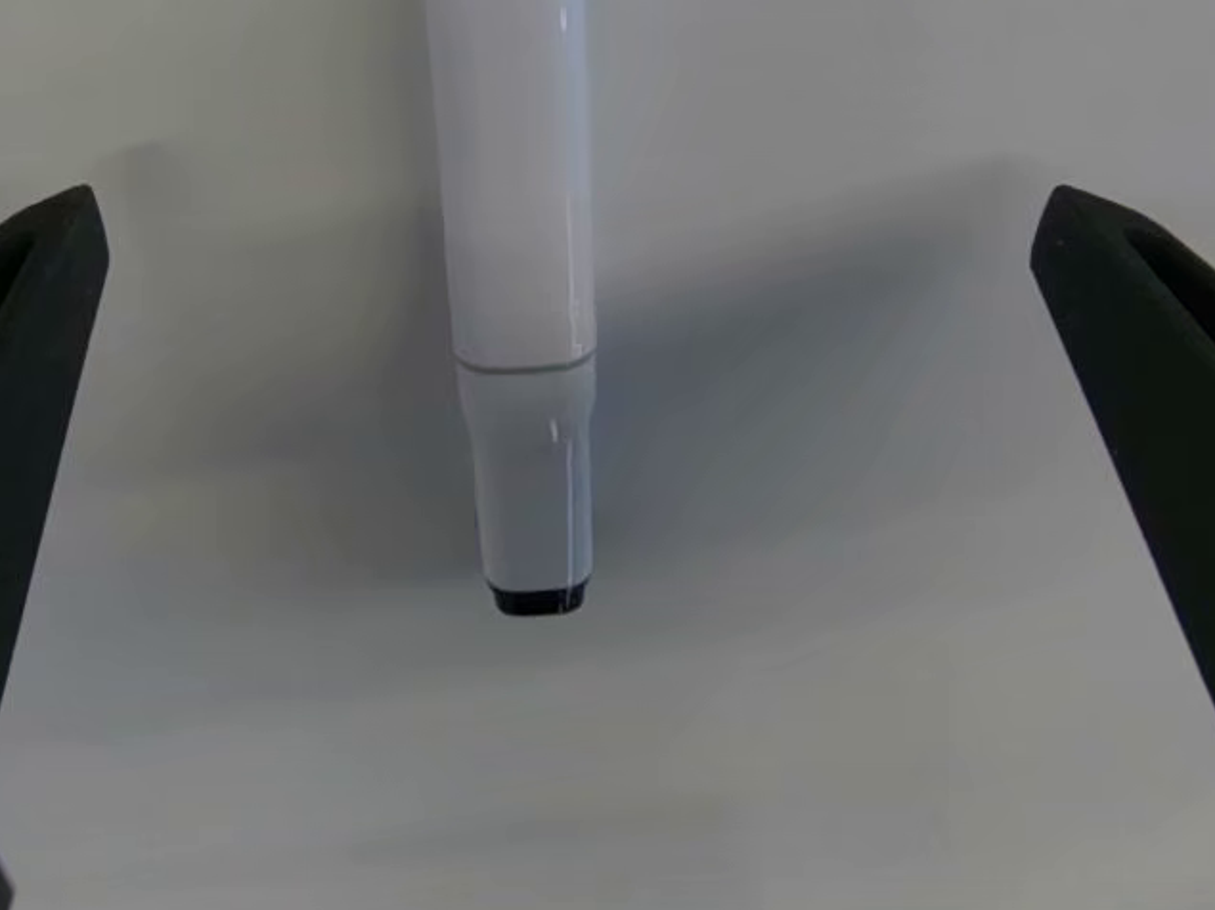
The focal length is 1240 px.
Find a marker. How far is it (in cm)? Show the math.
Location: (506, 58)
Edge pixels: (432, 98), (587, 92)
Apparent size = √((587 − 432)² + (98 − 92)²) = 155 px
Physical size ≈ 1.6 cm
Depth = focal length × physical size ÷ apparent size = 1240 × 1.6 ÷ 155 = 12.8 cm
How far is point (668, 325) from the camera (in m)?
0.152
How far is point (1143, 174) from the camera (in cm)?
14.4
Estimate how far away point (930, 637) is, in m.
0.173
